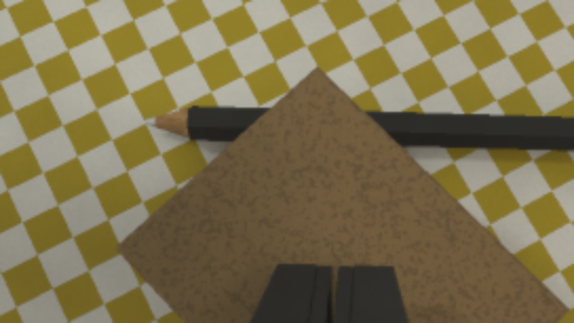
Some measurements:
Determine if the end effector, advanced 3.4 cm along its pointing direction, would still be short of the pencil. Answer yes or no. Yes.
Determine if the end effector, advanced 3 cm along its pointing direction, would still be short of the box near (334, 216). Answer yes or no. No.
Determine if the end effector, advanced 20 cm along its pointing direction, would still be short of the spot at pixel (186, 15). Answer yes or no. No.
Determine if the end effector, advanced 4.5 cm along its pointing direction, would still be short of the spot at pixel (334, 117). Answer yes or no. No.
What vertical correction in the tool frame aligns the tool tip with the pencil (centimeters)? up by 1.4
